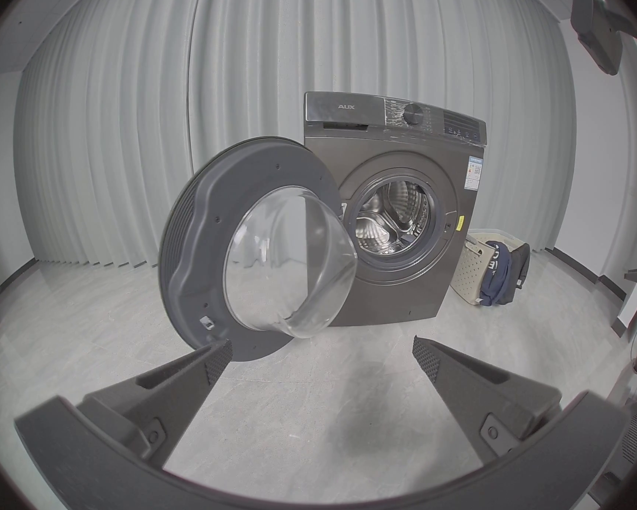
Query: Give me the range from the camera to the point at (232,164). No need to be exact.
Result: About 0.23 metres from the camera.
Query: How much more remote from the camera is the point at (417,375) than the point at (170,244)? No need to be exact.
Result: Just about 0.37 metres.
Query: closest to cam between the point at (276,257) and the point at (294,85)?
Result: The point at (276,257), I think.
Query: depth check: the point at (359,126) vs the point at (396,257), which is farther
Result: It would be the point at (396,257).
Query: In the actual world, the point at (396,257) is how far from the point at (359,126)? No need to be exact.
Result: Straight line: 0.46 metres.
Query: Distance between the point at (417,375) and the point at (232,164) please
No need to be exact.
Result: 0.81 metres
